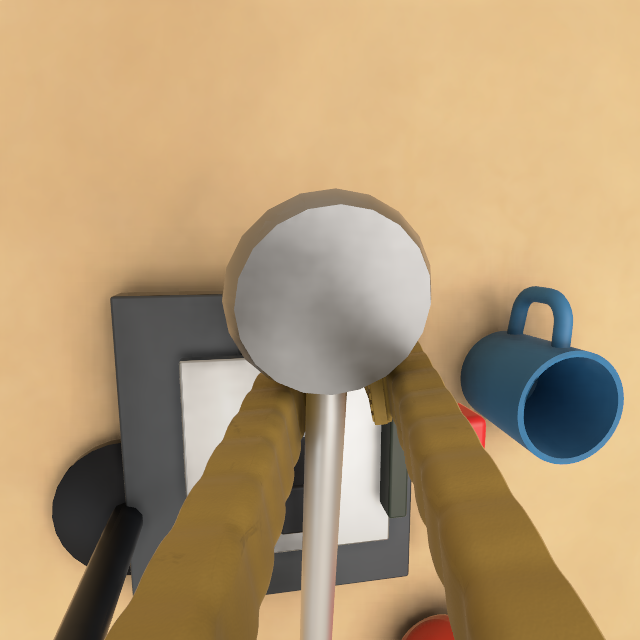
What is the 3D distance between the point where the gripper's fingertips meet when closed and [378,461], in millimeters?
122

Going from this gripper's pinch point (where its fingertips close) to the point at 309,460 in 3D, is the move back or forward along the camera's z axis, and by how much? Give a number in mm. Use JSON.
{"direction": "back", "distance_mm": 48}

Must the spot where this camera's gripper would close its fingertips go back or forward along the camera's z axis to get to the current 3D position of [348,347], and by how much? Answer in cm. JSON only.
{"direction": "back", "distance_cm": 6.8}

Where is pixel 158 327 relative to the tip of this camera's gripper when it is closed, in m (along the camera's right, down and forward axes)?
(-0.114, -0.019, 0.060)

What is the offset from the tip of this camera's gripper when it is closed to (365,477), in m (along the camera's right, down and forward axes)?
(0.019, 0.087, 0.092)

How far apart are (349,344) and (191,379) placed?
0.524ft

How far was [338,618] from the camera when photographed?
379mm

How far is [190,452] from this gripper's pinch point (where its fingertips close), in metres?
0.13

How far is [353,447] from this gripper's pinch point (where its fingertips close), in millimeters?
108

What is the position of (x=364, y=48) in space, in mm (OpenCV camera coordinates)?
(30, -182, 311)

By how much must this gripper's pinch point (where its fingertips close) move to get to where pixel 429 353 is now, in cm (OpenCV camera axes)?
(7.1, 0.2, 12.3)

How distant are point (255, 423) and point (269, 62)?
25.2 centimetres

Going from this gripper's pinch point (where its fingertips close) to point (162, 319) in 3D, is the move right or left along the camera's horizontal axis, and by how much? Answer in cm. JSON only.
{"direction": "left", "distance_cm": 11.2}

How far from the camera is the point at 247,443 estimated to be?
0.452 ft

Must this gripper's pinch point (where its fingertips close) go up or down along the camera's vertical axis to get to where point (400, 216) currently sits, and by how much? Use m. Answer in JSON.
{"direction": "up", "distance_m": 0.058}

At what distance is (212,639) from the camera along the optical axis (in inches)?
3.12

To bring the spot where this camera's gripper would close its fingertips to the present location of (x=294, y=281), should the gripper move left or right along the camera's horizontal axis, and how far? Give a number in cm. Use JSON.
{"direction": "left", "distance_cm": 2.1}

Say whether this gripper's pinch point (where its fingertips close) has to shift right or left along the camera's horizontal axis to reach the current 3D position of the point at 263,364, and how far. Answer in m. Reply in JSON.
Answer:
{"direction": "left", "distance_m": 0.032}

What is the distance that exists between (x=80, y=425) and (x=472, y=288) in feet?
0.98

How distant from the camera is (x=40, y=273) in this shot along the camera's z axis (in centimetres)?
29.8
